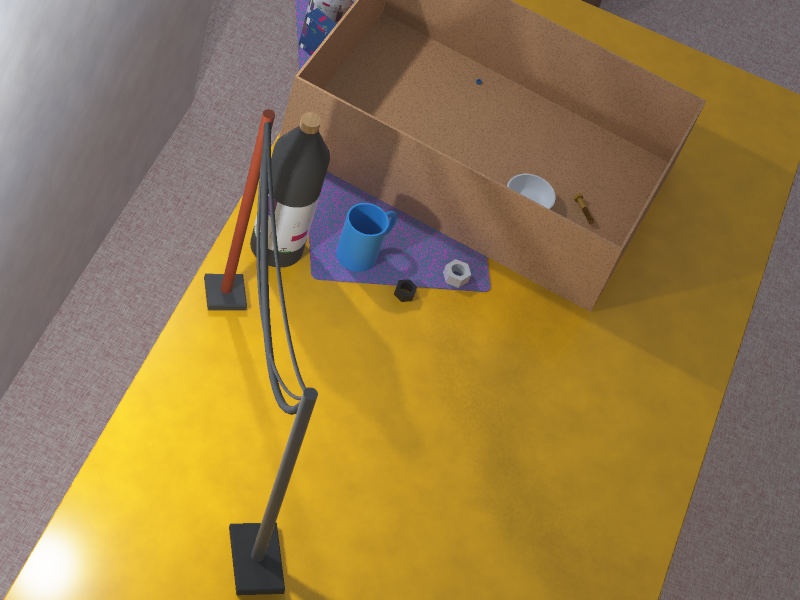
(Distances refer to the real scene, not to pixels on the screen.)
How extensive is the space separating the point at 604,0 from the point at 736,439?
1.283 meters

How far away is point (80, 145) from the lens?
3.413 meters

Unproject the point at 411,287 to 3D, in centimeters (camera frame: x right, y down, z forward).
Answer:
(1.9, -2.0, 307.6)

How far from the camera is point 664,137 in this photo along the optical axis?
131.97 inches

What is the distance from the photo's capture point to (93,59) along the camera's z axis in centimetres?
324.9

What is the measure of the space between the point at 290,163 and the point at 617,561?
780 millimetres

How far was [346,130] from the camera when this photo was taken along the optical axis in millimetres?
3112

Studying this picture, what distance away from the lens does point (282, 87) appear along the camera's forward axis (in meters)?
4.299

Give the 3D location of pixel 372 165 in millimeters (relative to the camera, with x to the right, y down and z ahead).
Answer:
(-46, -223, 3141)

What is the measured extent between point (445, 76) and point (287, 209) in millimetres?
579

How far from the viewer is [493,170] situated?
129.23 inches

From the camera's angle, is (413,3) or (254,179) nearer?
(254,179)

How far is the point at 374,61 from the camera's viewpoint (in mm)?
3376

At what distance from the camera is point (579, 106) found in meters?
3.393

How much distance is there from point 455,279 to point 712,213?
0.534 metres

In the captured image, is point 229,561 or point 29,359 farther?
point 29,359

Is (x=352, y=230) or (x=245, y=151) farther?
(x=245, y=151)
